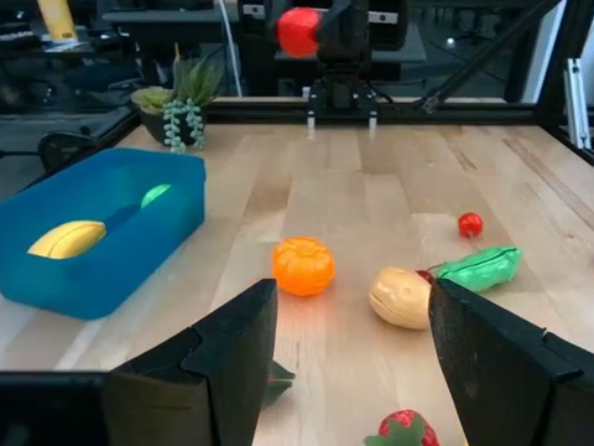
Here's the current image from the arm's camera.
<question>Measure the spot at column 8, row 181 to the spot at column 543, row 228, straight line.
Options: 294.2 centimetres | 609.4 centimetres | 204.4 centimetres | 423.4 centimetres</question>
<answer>294.2 centimetres</answer>
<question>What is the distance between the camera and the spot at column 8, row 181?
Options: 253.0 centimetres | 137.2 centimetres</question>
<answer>253.0 centimetres</answer>
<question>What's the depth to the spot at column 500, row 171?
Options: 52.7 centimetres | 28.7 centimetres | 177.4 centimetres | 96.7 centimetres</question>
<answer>52.7 centimetres</answer>
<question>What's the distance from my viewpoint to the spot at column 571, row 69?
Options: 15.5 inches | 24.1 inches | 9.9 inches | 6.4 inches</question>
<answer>24.1 inches</answer>
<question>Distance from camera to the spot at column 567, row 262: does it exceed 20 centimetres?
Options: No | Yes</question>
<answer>Yes</answer>
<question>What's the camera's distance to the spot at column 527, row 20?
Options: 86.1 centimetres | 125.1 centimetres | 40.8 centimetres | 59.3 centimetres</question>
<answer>59.3 centimetres</answer>
